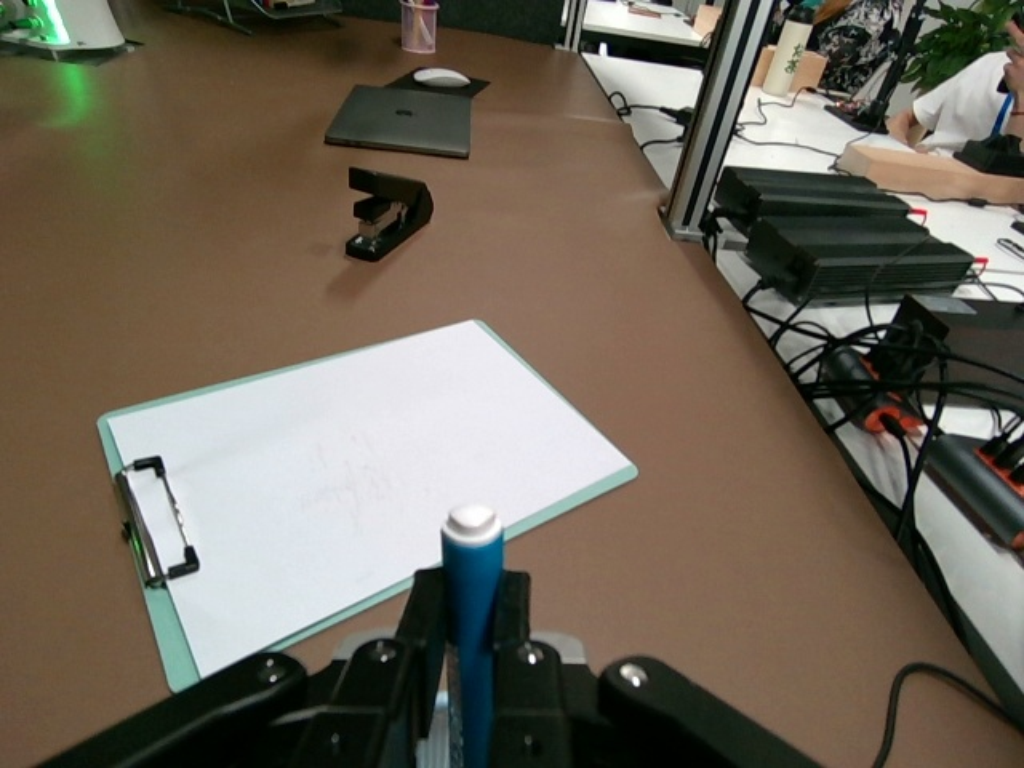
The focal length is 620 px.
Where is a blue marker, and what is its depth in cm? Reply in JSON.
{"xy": [471, 532], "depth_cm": 14.3}
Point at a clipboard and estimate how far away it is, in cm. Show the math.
Location: (317, 472)
Edges: (134, 554), (590, 423)
Span in the image = √((590 - 134)² + (554 - 423)²) = 474 px
Physical span ≈ 30.8 cm
Depth = focal length · physical span / span in the image = 620 · 30.8 / 474 = 40.3 cm
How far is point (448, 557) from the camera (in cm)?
14.6
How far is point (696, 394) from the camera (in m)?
0.532
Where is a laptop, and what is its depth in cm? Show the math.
Location: (378, 119)
Edges: (339, 113), (469, 126)
Span in the image = √((469 - 339)² + (126 - 113)²) = 131 px
Physical span ≈ 20.6 cm
Depth = focal length · physical span / span in the image = 620 · 20.6 / 131 = 97.5 cm
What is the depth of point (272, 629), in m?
0.317
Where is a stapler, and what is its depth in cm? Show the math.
Location: (400, 207)
Edges: (388, 254), (391, 175)
Span in the image = √((391 - 388)² + (254 - 175)²) = 79 px
Physical span ≈ 8.0 cm
Depth = focal length · physical span / span in the image = 620 · 8.0 / 79 = 62.8 cm
